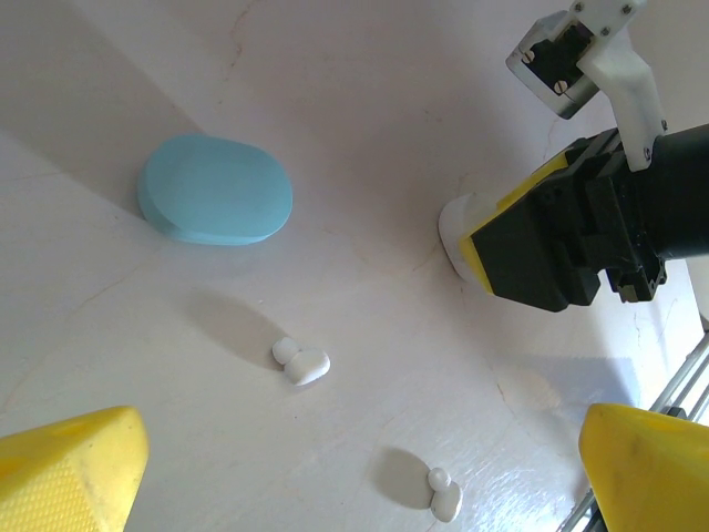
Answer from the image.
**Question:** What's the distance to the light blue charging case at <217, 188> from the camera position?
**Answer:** Roughly 16.7cm.

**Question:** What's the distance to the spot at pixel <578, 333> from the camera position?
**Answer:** Roughly 36.8cm.

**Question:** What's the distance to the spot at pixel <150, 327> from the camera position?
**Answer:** Roughly 17.0cm.

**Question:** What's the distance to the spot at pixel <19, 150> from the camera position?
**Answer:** Roughly 15.2cm.

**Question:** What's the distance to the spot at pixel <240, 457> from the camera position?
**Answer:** Roughly 18.4cm.

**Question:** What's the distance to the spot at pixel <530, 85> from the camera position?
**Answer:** Roughly 19.6cm.

